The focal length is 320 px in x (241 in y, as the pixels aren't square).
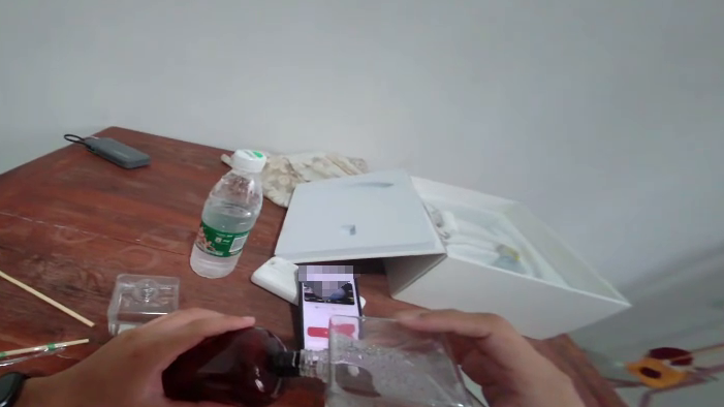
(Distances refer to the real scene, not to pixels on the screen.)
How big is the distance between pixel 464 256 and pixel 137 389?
527 millimetres

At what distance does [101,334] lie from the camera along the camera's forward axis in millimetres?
238

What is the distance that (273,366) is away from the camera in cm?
20.9

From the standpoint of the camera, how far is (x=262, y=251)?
491 millimetres

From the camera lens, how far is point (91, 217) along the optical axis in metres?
0.391

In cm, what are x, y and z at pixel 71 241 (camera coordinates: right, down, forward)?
(-37.7, 5.7, 33.0)

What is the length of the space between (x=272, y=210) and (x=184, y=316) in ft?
1.400

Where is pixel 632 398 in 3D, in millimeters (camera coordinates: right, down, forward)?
(804, 839, 1356)

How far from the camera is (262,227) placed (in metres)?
0.555

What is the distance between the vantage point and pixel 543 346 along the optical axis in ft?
1.777

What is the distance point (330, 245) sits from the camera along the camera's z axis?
49.5cm

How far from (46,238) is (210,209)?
0.835 ft

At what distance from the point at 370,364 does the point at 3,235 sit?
47.7 cm

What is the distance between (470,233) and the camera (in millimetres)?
670

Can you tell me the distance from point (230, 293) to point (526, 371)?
0.297 metres

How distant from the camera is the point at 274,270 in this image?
1.401ft

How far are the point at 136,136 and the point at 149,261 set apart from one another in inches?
22.75

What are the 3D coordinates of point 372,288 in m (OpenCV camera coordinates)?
(0.018, 0.171, 0.528)
